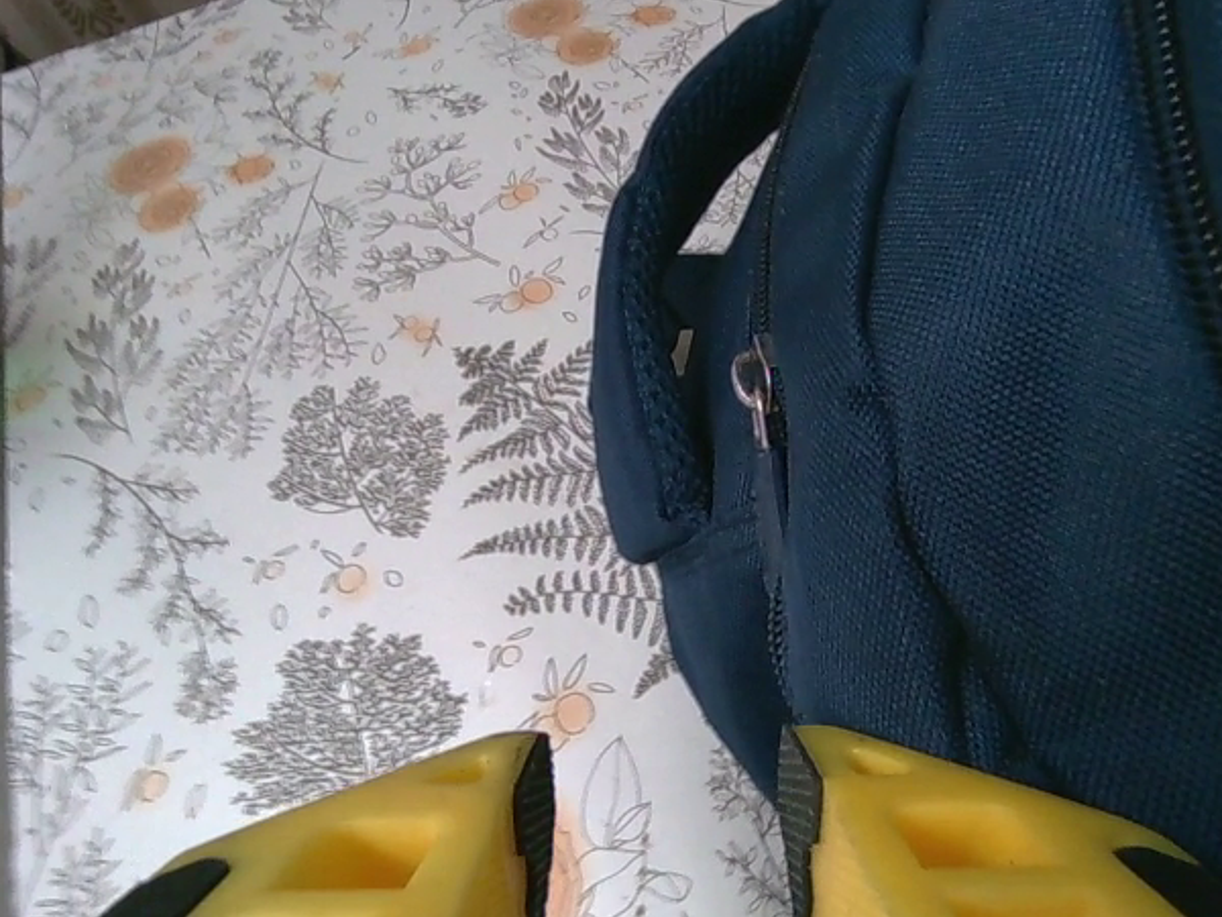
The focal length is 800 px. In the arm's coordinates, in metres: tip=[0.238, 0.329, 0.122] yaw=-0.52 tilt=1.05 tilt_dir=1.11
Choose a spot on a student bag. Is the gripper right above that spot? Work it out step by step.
Student bag: pixel (1019, 384)
Going straight down, the gripper lands at: (713, 886)
Gap right in the picture ~ 0.039 m
Gap up in the picture ~ 0.028 m
Picture right, in the arm's axes = (cos(yaw), sin(yaw)) = (cos(-0.52), sin(-0.52)) = (0.868, -0.497)
Picture up, in the arm's axes = (-sin(yaw), cos(yaw)) = (0.497, 0.868)
Move = gap right * picture right + gap up * picture up = 0.039 * (0.868, -0.497) + 0.028 * (0.497, 0.868) = (0.048, 0.005) m
Goal = tip + move = (0.238, 0.329) + (0.048, 0.005) = (0.286, 0.334) m
Length of the move = sqrt(0.048**2 + 0.005**2) = 0.048 m
Lined up (within 0.02 m)? 0.048 >= 0.02, so no
